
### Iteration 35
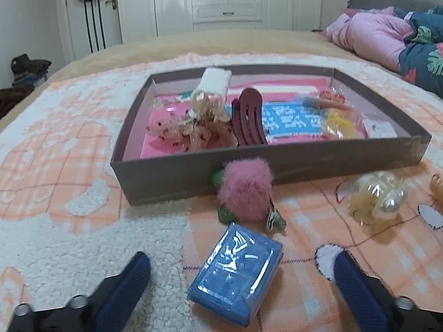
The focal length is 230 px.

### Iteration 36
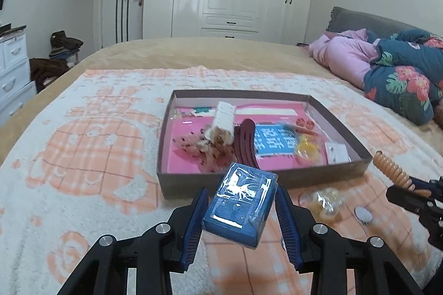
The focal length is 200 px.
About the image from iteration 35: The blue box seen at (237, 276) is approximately 31mm in width.
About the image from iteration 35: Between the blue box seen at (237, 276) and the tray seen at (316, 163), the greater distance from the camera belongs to the tray.
